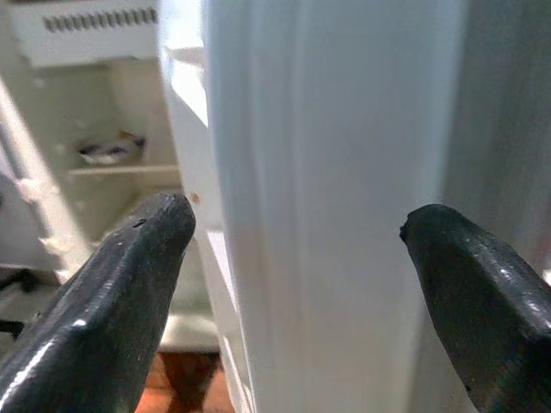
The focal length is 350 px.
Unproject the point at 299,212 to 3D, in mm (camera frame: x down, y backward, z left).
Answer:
(4, -131, -9)

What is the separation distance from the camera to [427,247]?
8.8 cm

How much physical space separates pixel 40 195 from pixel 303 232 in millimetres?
718

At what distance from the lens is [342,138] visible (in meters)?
0.118

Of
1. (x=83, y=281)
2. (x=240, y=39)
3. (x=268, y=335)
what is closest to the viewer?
(x=83, y=281)

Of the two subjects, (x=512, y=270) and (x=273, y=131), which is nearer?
(x=512, y=270)

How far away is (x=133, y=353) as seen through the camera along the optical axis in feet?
0.215

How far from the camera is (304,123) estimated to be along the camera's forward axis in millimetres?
116

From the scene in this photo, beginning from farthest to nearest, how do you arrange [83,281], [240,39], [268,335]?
1. [268,335]
2. [240,39]
3. [83,281]

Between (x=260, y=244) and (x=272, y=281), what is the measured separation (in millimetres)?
20

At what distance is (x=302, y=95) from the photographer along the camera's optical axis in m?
0.112

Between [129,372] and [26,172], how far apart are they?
0.734 metres

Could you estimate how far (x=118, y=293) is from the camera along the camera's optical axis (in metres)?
0.061

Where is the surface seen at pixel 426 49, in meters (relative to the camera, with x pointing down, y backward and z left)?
(-0.047, -0.105, -0.047)

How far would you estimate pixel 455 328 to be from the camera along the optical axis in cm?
7.7

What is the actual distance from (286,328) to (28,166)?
69.4 cm

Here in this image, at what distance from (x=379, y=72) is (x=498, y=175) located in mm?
58

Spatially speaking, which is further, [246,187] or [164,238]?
[246,187]

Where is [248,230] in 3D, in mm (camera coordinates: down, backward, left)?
(11, -138, 11)

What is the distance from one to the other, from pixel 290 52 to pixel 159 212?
0.208 ft

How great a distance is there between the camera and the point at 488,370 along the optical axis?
66mm

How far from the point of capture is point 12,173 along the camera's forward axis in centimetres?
61.6

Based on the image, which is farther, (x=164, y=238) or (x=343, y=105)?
(x=343, y=105)
